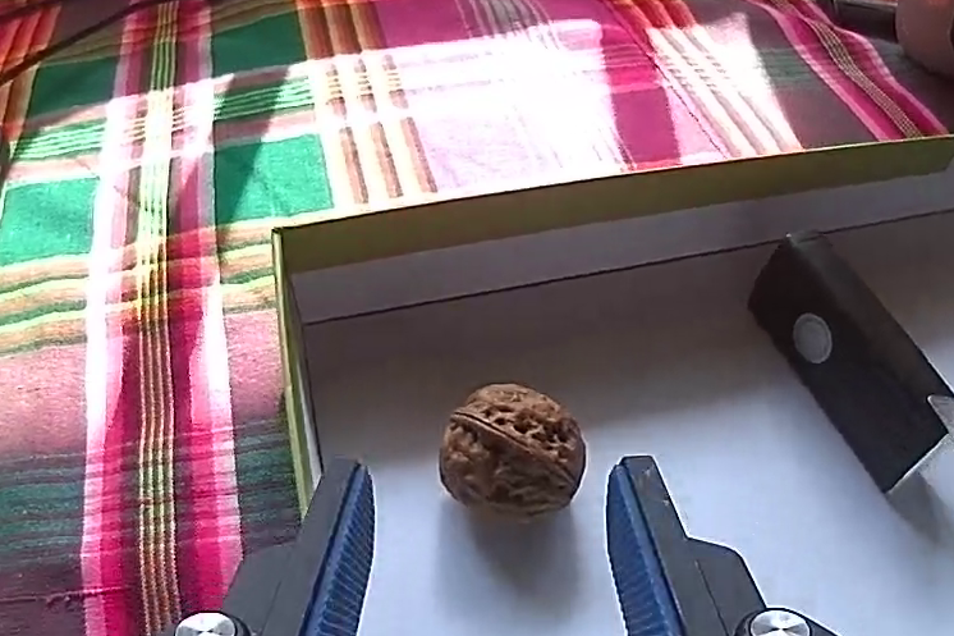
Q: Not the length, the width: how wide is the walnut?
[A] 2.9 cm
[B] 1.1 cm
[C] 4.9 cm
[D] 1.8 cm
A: [A]
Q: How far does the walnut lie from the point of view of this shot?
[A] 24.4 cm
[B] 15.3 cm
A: [B]
